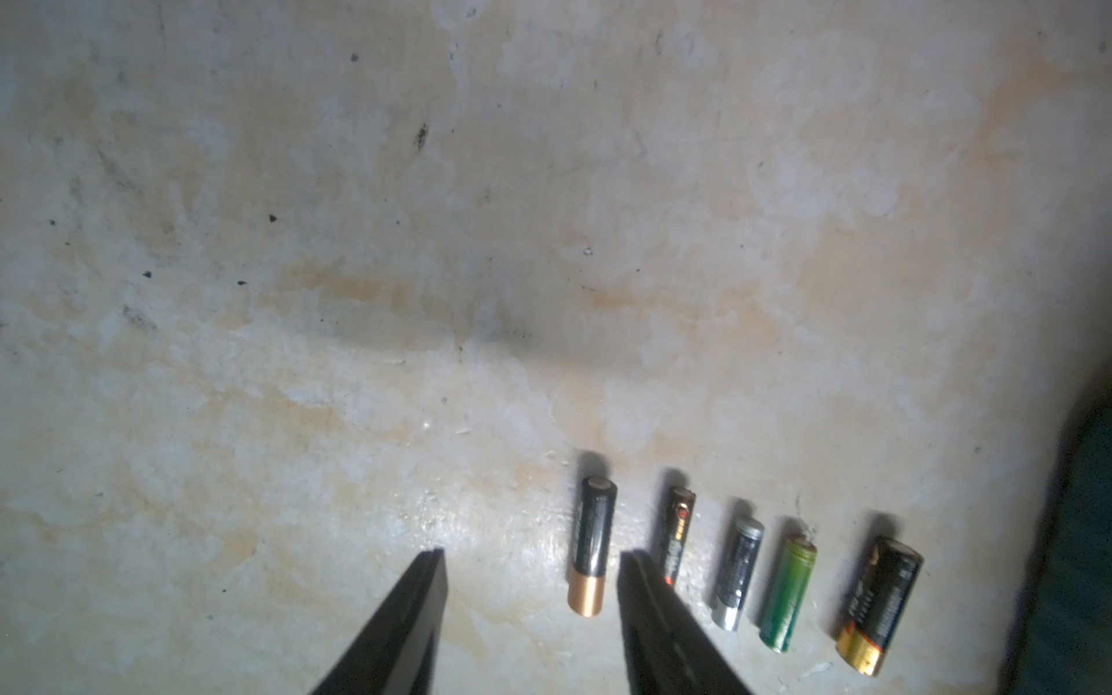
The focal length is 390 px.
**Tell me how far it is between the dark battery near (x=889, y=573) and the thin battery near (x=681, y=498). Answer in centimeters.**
Approx. 8.3 centimeters.

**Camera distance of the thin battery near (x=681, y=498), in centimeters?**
Approx. 14.8 centimeters.

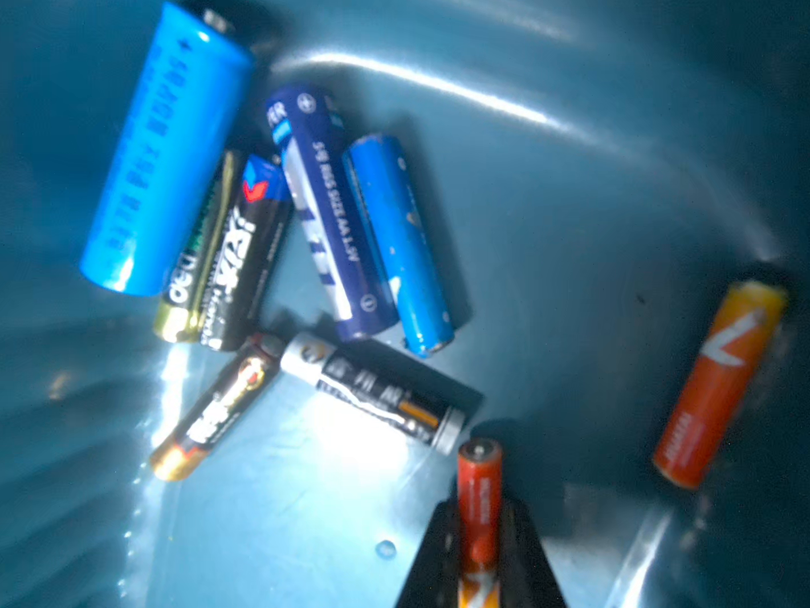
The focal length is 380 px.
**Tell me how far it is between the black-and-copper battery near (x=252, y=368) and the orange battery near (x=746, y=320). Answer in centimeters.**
Approx. 10.7 centimeters.

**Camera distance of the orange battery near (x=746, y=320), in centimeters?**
Approx. 7.8 centimeters.

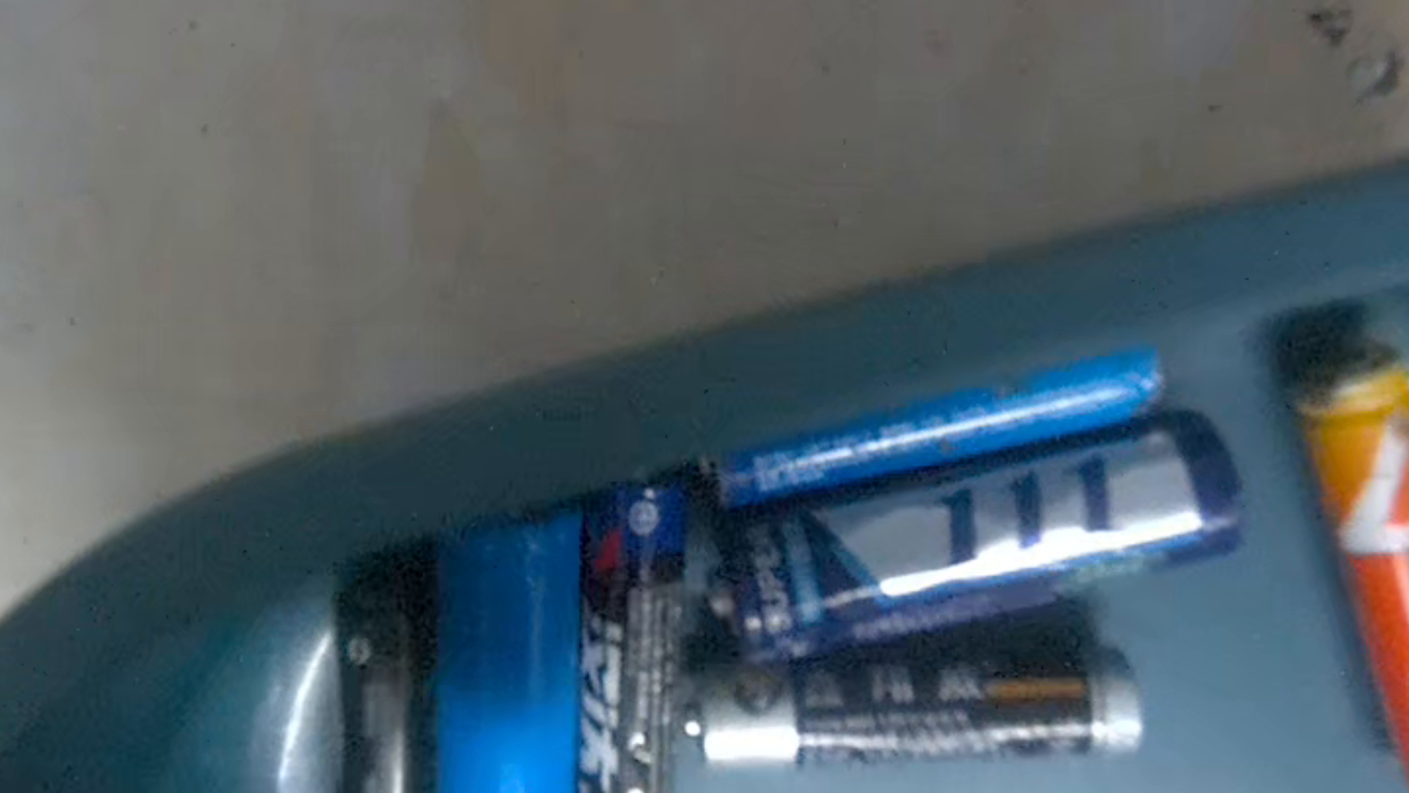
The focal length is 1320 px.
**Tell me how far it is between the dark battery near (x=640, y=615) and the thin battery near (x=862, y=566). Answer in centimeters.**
Approx. 2.1 centimeters.

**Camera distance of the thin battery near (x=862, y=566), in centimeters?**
Approx. 11.9 centimeters.

